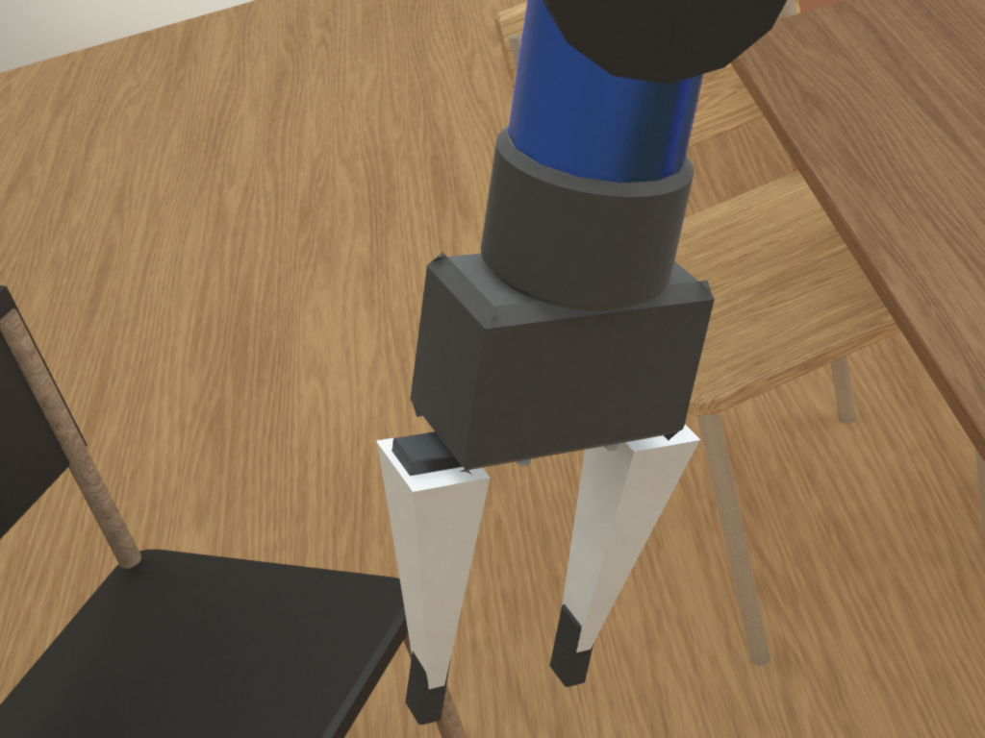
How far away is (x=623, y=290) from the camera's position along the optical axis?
0.444m

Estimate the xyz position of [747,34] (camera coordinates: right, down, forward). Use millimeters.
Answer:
(69, -91, 397)

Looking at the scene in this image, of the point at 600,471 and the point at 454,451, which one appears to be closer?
the point at 454,451

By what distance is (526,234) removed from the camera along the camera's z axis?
43.9 centimetres

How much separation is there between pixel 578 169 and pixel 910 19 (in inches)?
56.45

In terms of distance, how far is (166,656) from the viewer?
161.9cm

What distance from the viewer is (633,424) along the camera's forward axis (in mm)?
491

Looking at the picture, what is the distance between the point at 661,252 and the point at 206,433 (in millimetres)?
2489

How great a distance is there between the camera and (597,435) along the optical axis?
19.12 inches

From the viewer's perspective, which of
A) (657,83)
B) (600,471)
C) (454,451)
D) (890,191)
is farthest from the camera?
(890,191)

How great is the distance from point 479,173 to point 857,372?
1.291 meters

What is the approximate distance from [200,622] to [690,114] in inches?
52.40

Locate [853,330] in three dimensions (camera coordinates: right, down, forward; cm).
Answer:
(44.2, -4.8, 179.8)

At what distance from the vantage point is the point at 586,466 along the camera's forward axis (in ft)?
1.764

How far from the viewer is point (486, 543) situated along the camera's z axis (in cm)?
236.9

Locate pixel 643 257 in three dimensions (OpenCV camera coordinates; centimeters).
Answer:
(4.5, -3.4, 44.1)

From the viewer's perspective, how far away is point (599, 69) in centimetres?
41.1

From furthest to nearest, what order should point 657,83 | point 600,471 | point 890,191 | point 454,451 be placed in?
point 890,191, point 600,471, point 454,451, point 657,83

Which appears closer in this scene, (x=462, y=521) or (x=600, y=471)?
(x=462, y=521)

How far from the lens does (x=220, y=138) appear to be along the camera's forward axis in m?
4.106

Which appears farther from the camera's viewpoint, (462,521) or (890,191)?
(890,191)

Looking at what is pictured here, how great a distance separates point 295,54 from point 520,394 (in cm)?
422.7

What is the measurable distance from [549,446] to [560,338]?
0.041m
